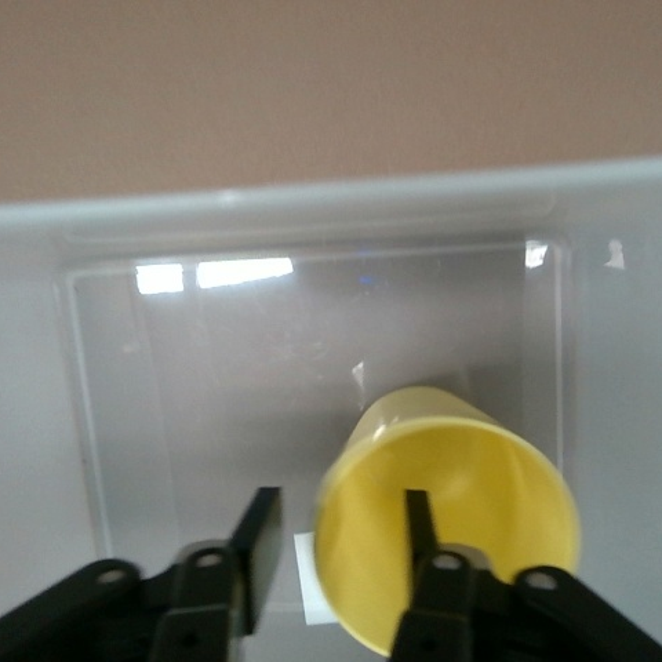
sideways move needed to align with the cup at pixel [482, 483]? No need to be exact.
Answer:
55 millimeters right.
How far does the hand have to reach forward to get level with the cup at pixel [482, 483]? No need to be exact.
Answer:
60 millimeters.
